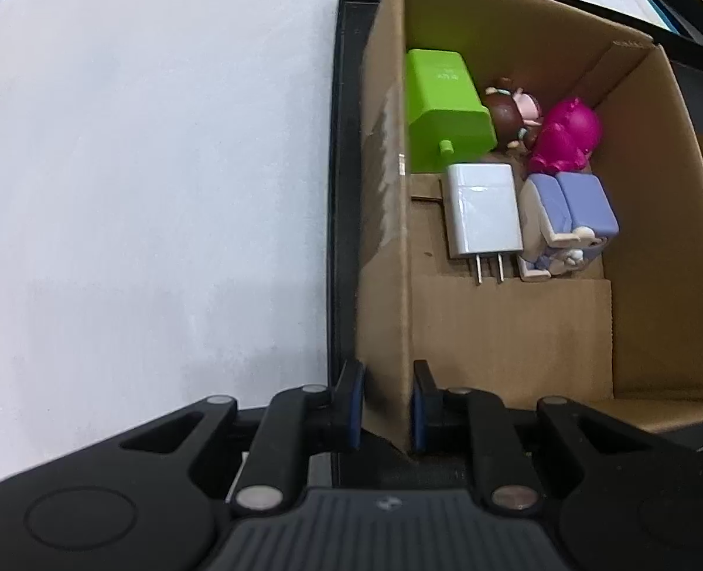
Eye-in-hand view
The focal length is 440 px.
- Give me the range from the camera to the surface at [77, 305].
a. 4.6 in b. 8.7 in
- b
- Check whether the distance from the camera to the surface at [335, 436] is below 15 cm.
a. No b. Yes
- b
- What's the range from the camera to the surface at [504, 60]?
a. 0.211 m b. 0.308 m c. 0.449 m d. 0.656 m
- a
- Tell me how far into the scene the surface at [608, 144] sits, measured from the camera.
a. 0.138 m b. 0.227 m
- b
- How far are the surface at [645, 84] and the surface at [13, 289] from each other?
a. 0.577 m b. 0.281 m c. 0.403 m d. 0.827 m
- c
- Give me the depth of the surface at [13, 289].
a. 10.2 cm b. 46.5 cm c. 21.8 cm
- c
